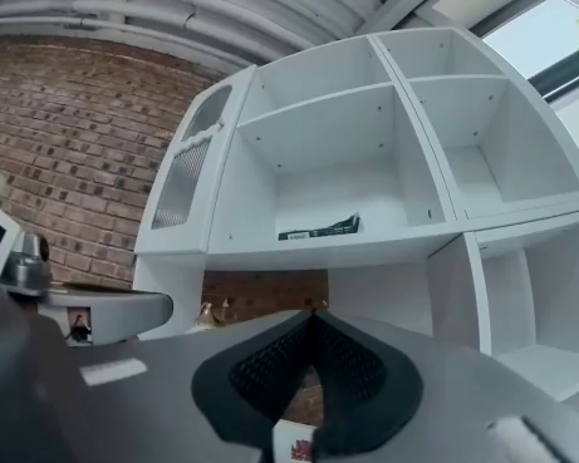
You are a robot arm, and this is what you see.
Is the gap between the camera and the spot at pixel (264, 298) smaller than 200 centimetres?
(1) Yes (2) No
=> 1
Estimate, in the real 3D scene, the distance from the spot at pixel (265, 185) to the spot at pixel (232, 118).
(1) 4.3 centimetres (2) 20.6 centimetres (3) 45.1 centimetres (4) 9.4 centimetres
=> 2
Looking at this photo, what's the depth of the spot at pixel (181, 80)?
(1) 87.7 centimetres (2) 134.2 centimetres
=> 1
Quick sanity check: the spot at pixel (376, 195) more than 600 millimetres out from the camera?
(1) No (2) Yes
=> 1
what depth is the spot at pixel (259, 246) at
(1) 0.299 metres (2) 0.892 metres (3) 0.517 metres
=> 1
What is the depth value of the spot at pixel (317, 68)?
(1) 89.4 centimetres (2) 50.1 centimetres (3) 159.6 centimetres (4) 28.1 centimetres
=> 2
